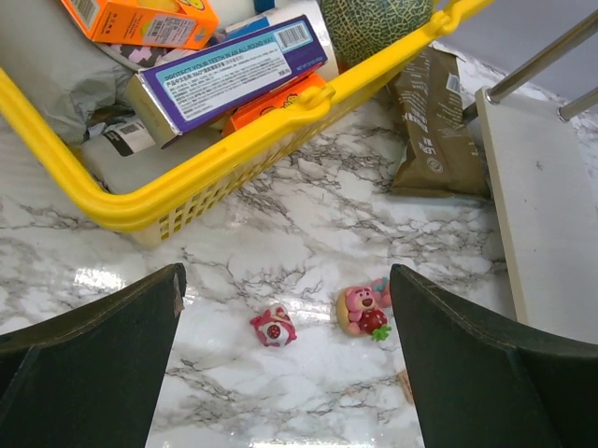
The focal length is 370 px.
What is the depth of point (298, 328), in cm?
43.3
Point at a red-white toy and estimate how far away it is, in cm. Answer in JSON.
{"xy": [275, 329], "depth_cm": 35.9}
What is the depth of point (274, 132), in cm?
21.4
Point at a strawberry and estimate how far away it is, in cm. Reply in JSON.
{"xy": [372, 322], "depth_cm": 41.0}
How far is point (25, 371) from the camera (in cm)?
6.4
